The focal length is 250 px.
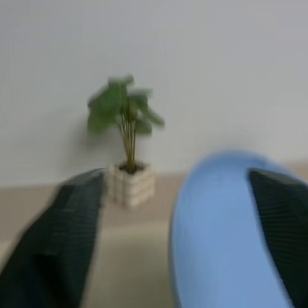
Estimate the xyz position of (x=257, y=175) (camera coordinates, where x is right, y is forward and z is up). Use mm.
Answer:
(40, 98, -8)

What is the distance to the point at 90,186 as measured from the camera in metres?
0.08

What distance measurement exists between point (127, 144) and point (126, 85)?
0.430 feet

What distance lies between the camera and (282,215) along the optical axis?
78mm

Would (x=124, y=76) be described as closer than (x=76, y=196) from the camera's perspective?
No

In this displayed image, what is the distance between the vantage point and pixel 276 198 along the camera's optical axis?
82mm

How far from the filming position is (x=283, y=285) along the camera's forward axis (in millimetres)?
78

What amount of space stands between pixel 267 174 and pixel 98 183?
0.200 feet

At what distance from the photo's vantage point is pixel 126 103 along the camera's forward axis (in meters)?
0.53

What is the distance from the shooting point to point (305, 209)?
0.07 metres

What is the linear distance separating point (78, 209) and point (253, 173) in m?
0.07

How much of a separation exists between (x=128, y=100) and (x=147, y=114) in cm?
4.9

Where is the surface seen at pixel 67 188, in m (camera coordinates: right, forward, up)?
(-0.026, 0.076, -0.010)

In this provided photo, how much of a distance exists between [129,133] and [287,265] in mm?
507

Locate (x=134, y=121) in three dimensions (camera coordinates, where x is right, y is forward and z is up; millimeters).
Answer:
(-43, 555, 71)

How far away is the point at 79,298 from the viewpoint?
0.07m

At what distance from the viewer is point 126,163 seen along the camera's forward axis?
0.60m

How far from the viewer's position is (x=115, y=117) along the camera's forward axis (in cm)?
52.0

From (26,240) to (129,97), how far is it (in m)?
0.49
